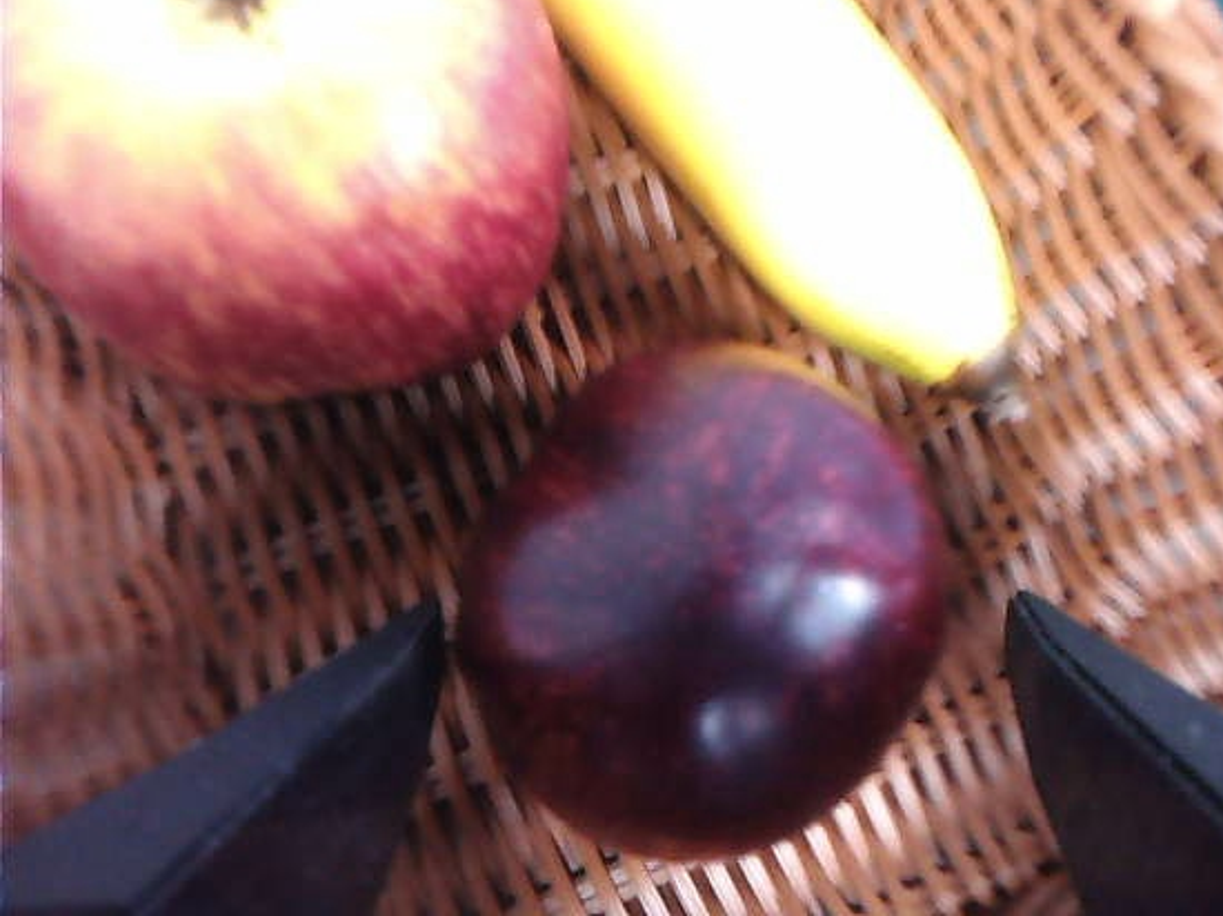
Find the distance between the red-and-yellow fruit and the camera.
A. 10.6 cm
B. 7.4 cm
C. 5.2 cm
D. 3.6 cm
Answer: A. 10.6 cm
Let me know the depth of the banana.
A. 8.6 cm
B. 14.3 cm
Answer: B. 14.3 cm
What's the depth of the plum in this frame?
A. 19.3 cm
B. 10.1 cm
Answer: B. 10.1 cm
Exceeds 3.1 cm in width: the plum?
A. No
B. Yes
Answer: B. Yes
